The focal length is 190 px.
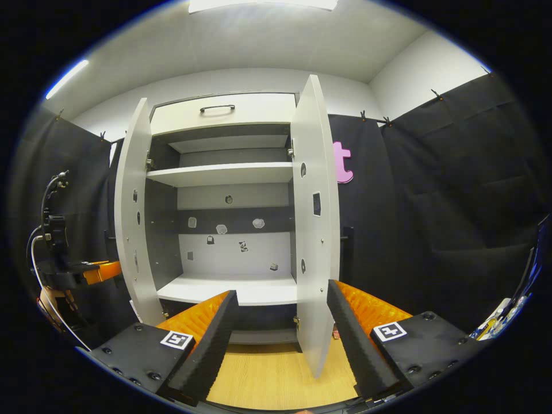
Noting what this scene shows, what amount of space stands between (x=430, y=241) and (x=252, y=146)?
1.15 m

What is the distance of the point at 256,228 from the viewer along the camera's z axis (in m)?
0.81

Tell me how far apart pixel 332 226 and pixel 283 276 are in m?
0.60

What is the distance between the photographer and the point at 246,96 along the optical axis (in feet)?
1.76

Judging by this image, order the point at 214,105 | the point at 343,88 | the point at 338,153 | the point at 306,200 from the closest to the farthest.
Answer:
the point at 306,200 → the point at 214,105 → the point at 338,153 → the point at 343,88

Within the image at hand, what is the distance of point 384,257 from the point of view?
96.9 centimetres

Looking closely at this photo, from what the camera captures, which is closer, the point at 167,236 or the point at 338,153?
the point at 167,236

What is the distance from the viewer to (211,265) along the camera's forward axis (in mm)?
779

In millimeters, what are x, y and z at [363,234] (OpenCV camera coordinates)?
(516, 185, 992)

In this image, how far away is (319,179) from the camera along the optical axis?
0.975 feet

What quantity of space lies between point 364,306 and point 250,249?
0.74 meters

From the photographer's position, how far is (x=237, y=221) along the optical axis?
81.0 centimetres

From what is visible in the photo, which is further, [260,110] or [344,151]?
[344,151]

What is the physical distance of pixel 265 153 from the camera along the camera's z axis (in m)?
0.81

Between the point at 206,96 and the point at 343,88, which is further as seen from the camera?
the point at 343,88

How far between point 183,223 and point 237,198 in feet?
0.96

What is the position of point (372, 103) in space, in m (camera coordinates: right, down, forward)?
(1.074, -1.315, 1.536)

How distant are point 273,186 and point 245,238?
29.5 centimetres

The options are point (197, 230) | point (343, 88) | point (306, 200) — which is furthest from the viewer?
point (343, 88)

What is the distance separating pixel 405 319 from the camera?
0.06 metres

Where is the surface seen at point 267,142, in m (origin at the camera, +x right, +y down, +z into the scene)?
(-0.037, -0.303, 0.718)

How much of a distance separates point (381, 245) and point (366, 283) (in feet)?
0.94

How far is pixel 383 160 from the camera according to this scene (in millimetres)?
1058
